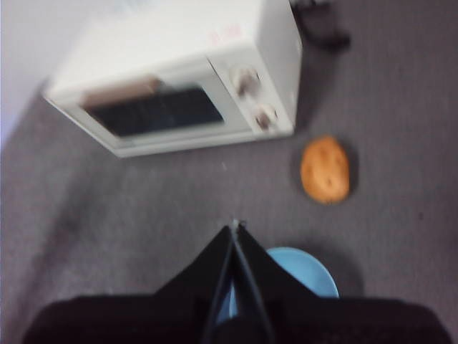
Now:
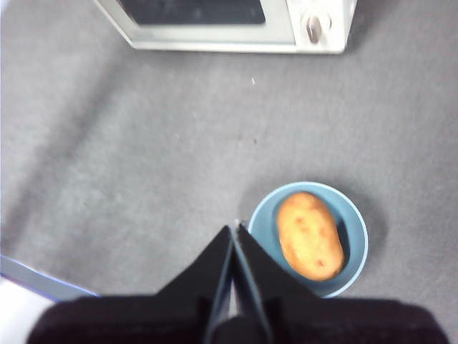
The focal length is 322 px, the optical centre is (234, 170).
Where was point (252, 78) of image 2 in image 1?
[223, 165]
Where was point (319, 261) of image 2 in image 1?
hidden
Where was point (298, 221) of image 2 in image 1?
hidden
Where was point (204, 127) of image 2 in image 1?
[185, 213]
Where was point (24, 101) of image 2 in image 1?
[22, 217]
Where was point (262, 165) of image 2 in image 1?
hidden
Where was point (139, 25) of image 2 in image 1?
[122, 137]
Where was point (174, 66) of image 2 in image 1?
[156, 165]
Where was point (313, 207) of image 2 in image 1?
hidden
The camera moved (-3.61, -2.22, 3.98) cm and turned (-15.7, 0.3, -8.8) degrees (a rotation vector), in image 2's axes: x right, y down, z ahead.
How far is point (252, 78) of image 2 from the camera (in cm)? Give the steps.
Same point in image 1: (223, 165)
Lens distortion: small
With the camera's turn undone = (223, 165) rotated by (15.7, -0.3, 8.8) degrees = (229, 73)
Disparity in x = 229 - 252 = -23 px
Pixels from centre = 229 - 234 = -5 px
Depth = (focal length * move right - pixels from centre * move ahead) / disparity = (322 * (-3.61) - (-5) * 3.98) / (-23) = (-1162.42 - (-19.9)) / (-23) = -1142.52 / (-23) = 49.7 cm
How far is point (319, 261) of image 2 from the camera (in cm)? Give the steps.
Same point in image 1: hidden, so can't triangulate
Depth by eye: about 32.6 cm
